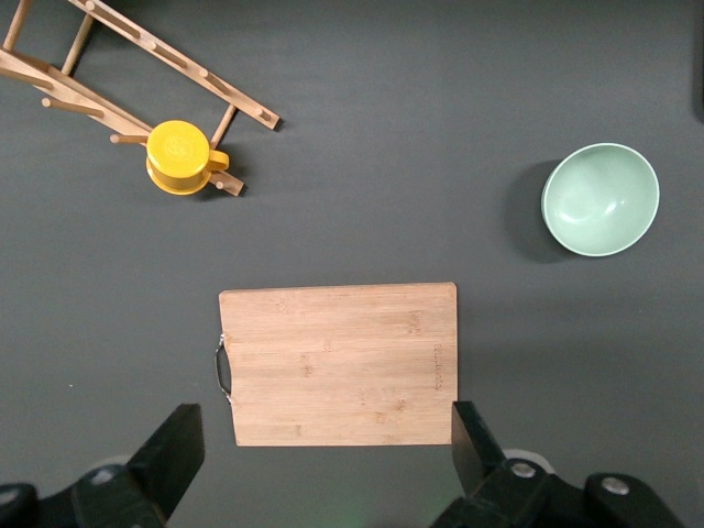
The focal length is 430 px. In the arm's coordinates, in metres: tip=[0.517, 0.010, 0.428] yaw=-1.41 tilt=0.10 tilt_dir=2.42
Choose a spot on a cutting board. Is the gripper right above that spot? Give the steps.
Cutting board: at (338, 365)
Where the gripper would land: (371, 266)
Gap right in the image ≈ -0.049 m
Gap up in the image ≈ -0.141 m
Image right, in the arm's axes = (cos(yaw), sin(yaw)) = (cos(-1.41), sin(-1.41)) = (0.160, -0.987)
Image up, in the arm's axes = (-sin(yaw), cos(yaw)) = (0.987, 0.160)
Move = gap right × image right + gap up × image up = -0.049 × (0.160, -0.987) + (-0.141) × (0.987, 0.160) = (-0.147, 0.026) m
Goal = tip + move = (0.517, 0.010) + (-0.147, 0.026) = (0.370, 0.036) m
Distance to move = √((-0.147)² + 0.026²) = 0.149 m
Lined up (within 0.02 m)? 0.149 ≥ 0.02, so no
